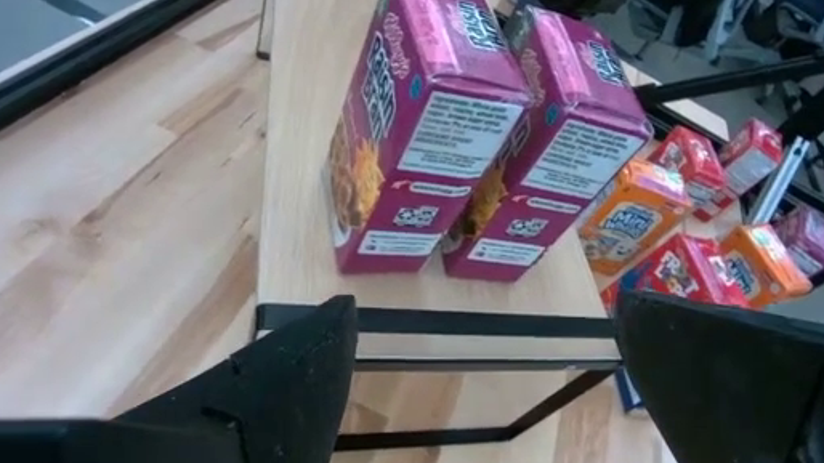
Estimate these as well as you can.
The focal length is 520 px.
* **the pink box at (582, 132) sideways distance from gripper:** 46 mm to the right
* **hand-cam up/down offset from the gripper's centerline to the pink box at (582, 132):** 21 mm up
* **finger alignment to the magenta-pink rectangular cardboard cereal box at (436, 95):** 10 mm to the left; 37 mm up
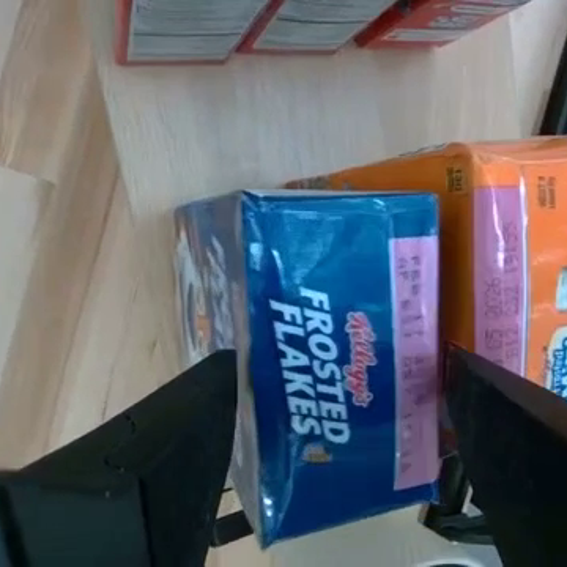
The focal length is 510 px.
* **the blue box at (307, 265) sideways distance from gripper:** 8 mm to the left
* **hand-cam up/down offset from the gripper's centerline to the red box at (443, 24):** 82 mm up
